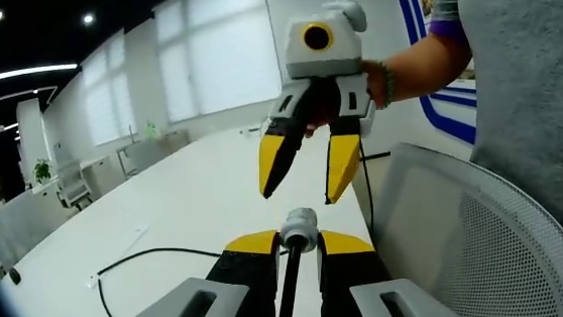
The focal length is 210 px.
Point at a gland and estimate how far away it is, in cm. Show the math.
Position in the image: (299, 226)
Opposite edges: (279, 229), (318, 229)
Size in the image = 318 - 279 = 39 px
Actual size ≈ 2.2 cm
Distance = focal length × actual size / size in the image = 210 × 2.2 / 39 = 11.8 cm
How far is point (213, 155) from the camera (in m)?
1.174
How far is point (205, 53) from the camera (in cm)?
242.9
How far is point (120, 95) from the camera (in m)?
2.652
